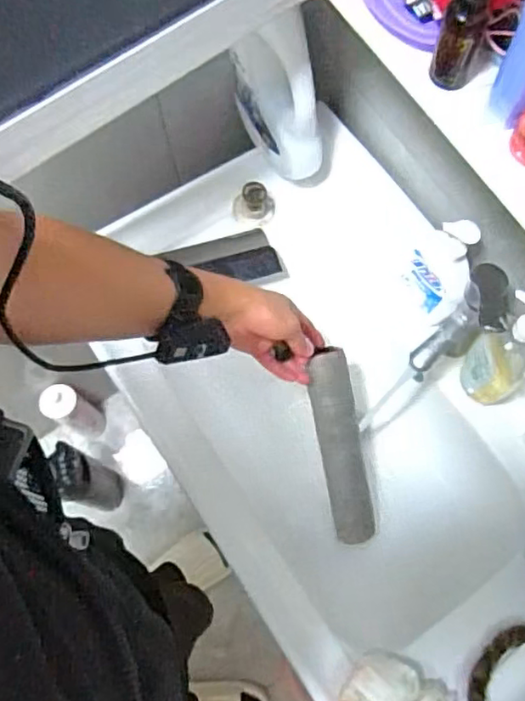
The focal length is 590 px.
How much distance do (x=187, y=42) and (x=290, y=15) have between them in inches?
8.21

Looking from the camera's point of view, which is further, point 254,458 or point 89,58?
point 254,458

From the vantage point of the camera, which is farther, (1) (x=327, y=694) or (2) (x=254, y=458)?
(2) (x=254, y=458)

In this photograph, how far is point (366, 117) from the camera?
2.638 ft

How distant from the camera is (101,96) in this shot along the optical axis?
49.4 centimetres

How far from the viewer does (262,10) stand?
0.53 meters

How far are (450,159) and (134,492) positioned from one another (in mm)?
1139

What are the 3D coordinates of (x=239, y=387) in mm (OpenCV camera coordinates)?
(-27, 55, 852)

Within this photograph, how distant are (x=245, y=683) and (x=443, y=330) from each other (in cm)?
101.1

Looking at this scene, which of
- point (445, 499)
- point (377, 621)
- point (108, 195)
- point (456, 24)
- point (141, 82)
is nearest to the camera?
point (456, 24)

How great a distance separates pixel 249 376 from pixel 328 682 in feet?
1.34

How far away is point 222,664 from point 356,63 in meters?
1.23

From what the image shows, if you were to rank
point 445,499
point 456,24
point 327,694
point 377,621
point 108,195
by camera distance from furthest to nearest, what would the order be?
point 108,195 → point 445,499 → point 377,621 → point 327,694 → point 456,24

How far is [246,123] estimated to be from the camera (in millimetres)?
877

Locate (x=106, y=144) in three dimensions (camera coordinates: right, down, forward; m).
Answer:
(-0.199, -0.271, 0.817)

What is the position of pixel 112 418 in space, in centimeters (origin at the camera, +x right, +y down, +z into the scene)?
(-36.7, 17.5, 155.0)

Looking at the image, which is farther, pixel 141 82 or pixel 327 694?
pixel 327 694

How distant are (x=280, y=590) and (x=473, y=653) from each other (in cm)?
24.2

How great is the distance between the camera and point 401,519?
0.79 meters

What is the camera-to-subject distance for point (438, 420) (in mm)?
813

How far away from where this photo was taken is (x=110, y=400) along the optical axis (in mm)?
1537

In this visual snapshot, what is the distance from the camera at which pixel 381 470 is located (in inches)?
32.63

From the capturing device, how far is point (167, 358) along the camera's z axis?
54.9 cm
